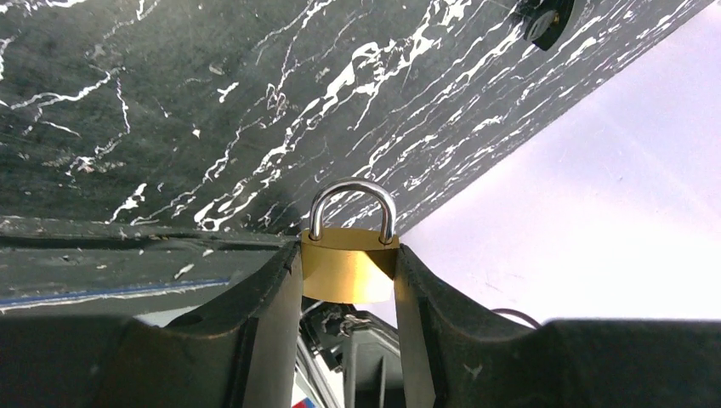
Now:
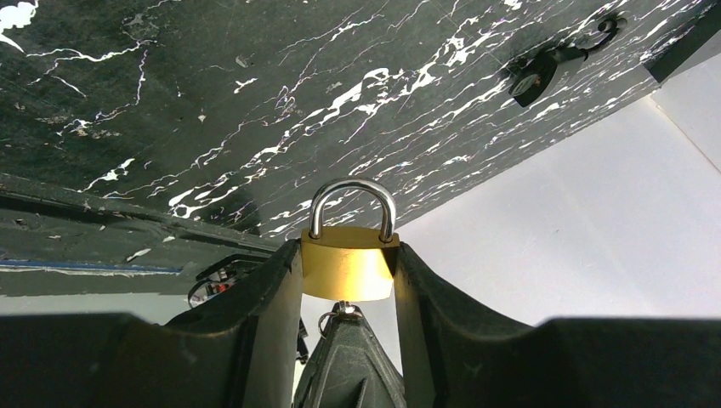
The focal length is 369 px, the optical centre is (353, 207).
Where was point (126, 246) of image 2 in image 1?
[169, 265]
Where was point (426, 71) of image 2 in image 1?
[421, 36]
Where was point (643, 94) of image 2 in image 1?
[706, 3]
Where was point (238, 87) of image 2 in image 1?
[222, 95]
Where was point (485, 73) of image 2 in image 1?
[491, 23]
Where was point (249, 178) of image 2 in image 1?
[266, 182]
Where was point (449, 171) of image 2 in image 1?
[482, 136]
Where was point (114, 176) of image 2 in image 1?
[133, 203]
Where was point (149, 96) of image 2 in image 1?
[137, 122]
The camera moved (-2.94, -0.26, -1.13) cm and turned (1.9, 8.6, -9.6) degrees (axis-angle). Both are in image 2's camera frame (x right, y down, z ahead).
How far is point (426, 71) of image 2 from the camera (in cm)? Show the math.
In image 1: (421, 36)
Lens distortion: small
With the camera's turn undone = (421, 36) rotated by (-1.9, -8.6, 9.6) degrees = (390, 63)
Parallax in x = 390 - 426 = -36 px
Pixels from centre = 390 - 353 = 37 px
Depth = (focal length · move right - pixels from centre · move ahead) / parallax = (369 · (-2.94) - 37 · (-1.13)) / (-36) = (-1084.86 - (-41.81)) / (-36) = -1043.05 / (-36) = 29.0 cm
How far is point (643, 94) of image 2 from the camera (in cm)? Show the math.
In image 1: (706, 3)
Lens distortion: small
With the camera's turn undone = (706, 3) rotated by (-1.9, -8.6, 9.6) degrees = (632, 91)
Parallax in x = 632 - 643 = -11 px
Pixels from centre = 632 - 353 = 279 px
Depth = (focal length · move right - pixels from centre · move ahead) / parallax = (369 · (-2.94) - 279 · (-1.13)) / (-11) = (-1084.86 - (-315.27)) / (-11) = -769.59 / (-11) = 70.0 cm
